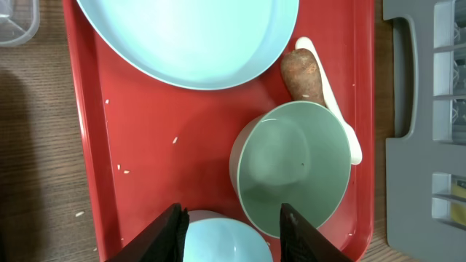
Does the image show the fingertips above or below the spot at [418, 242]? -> above
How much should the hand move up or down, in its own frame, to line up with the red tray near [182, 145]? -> 30 mm down
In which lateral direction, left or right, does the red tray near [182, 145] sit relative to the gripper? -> left
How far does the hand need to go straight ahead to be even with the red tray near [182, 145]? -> about 109 mm
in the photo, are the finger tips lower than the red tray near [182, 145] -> yes
